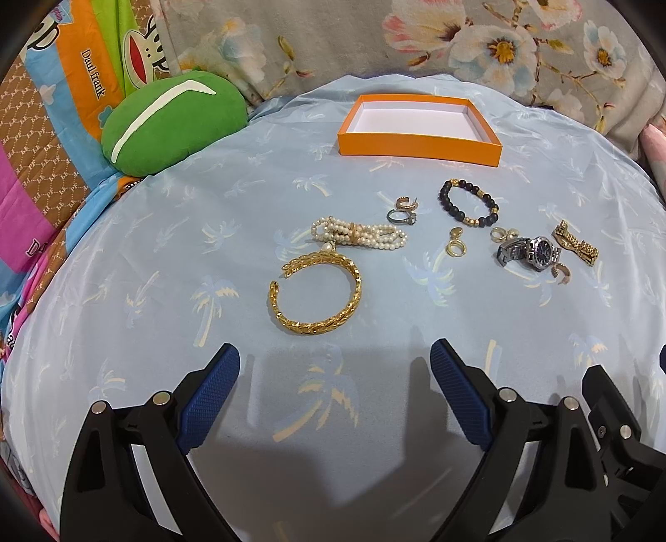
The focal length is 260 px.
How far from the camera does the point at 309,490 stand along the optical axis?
84 mm

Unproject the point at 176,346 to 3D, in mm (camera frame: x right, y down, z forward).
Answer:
(-106, 51, 144)

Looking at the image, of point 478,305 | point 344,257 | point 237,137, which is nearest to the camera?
point 478,305

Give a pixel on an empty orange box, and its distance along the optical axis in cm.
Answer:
[418, 145], 26.5 cm

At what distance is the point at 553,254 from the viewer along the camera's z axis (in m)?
0.14

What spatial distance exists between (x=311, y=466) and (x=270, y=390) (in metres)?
0.05

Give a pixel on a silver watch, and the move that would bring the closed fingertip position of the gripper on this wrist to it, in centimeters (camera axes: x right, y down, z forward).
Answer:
[530, 249], offset (14.3, -5.0, 1.5)

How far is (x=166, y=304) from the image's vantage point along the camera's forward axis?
0.561 feet

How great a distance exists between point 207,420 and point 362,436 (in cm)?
6.9

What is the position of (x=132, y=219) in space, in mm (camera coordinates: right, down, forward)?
(-299, -77, 291)

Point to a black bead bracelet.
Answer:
(467, 203)

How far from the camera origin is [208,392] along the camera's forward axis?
0.08 meters

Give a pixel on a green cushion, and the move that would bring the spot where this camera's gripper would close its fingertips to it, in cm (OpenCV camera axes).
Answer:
(170, 121), offset (-33.5, -34.3, 25.2)

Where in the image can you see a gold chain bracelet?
[577, 243]

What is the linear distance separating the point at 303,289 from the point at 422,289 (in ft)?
0.25

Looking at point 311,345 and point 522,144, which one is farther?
point 522,144

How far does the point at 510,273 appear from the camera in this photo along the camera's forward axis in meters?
0.15

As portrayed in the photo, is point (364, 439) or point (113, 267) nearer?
point (364, 439)

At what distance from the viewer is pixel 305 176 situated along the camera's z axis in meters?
0.27

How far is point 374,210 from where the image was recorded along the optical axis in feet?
0.70

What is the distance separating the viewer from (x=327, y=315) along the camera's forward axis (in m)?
0.15

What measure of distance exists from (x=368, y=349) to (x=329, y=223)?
0.09 metres

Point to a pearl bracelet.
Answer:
(360, 235)
